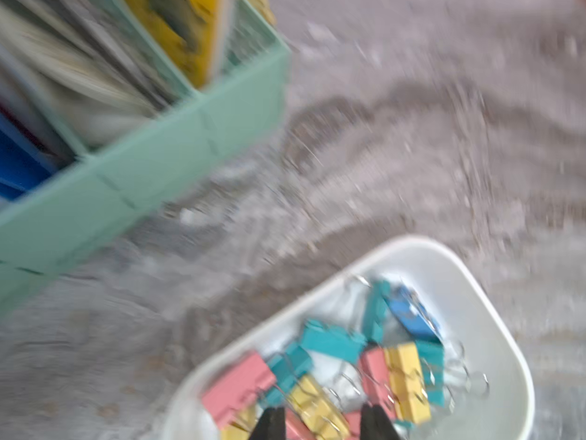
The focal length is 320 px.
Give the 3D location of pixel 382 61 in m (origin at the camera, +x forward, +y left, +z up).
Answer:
(0.374, -0.107, 0.173)

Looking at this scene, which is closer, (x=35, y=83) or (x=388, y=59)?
(x=35, y=83)

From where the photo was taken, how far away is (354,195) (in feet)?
1.042

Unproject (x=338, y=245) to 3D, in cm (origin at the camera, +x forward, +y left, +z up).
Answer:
(30.0, -4.4, -2.4)

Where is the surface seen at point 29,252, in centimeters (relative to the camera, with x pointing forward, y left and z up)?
(23.4, 17.9, -2.2)

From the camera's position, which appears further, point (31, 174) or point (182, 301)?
point (182, 301)

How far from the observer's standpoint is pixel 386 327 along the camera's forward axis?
27.6cm

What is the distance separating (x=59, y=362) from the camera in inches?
10.03

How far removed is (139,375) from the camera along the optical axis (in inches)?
10.05

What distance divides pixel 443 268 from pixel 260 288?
15.7 centimetres

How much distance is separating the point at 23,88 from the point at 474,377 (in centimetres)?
38.1

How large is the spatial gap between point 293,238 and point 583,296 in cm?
31.5

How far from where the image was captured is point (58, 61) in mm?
201

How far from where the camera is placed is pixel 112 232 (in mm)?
283

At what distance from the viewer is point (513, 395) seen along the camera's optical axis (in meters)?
0.219

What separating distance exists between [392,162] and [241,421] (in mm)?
266

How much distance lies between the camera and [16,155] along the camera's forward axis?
22.3cm

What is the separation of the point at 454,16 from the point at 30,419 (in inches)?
22.92

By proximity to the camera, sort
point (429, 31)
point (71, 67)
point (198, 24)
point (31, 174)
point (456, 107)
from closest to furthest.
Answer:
point (71, 67), point (31, 174), point (198, 24), point (456, 107), point (429, 31)

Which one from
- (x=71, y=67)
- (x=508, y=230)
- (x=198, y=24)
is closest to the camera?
(x=71, y=67)

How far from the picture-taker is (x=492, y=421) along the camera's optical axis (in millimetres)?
224

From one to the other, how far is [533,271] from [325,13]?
360mm
